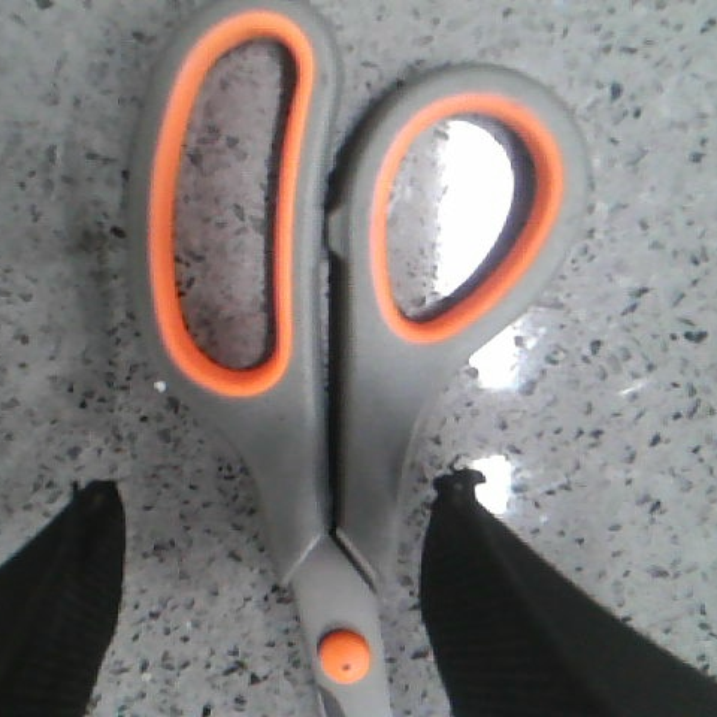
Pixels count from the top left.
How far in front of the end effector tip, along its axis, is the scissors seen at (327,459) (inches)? 1.0 inches.
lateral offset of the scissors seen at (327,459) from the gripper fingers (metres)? 0.010 metres right.
